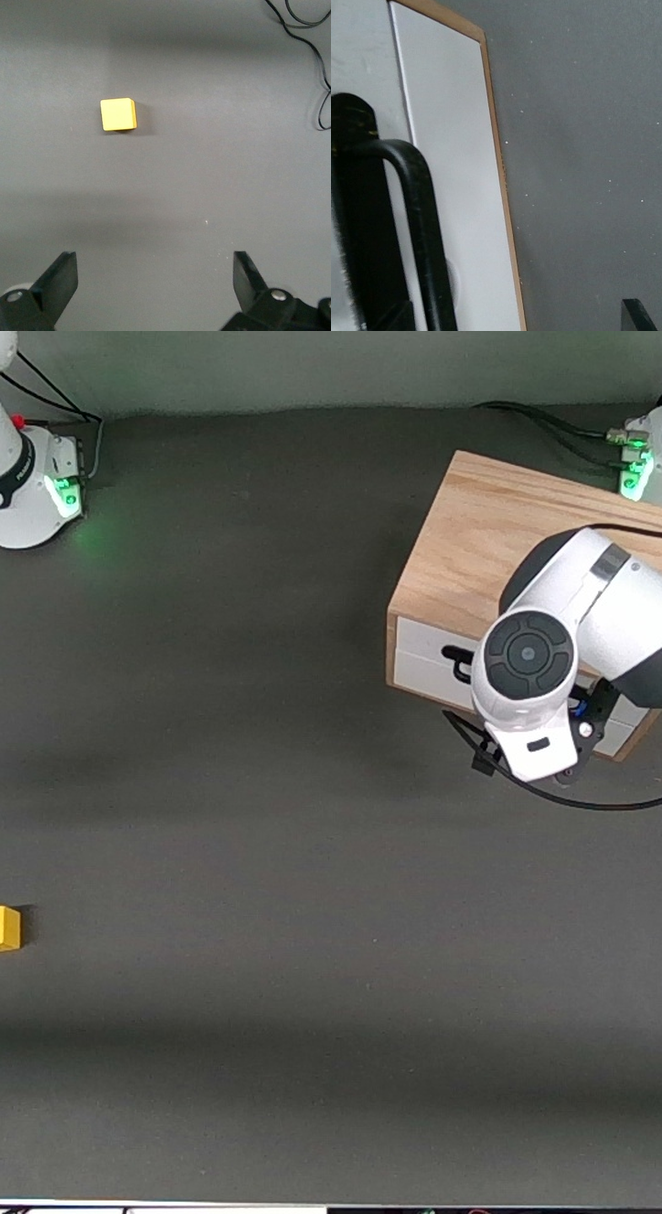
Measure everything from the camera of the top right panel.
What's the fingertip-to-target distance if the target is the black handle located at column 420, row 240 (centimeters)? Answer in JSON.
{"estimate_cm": 6.1}
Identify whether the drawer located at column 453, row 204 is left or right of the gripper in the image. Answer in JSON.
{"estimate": "left"}
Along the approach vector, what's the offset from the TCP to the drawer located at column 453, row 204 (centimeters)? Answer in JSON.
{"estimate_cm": 5.7}
